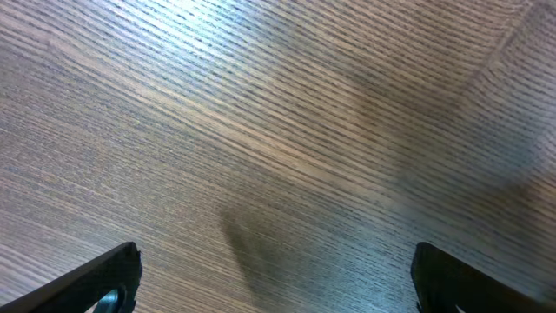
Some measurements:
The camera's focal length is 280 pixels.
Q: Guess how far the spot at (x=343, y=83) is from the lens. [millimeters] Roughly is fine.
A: The camera is 114 millimeters from the spot at (x=343, y=83).
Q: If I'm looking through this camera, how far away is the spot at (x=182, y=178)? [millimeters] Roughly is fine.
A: Around 137 millimeters.
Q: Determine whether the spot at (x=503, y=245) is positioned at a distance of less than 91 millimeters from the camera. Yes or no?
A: no
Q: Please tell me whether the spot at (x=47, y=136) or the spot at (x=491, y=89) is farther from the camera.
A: Looks like the spot at (x=47, y=136).
